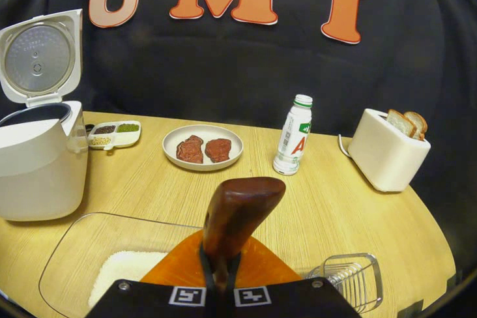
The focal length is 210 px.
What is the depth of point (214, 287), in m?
0.07
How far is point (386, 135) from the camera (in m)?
0.35
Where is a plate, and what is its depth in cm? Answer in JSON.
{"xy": [208, 132], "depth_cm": 59.8}
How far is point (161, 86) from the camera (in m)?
0.74
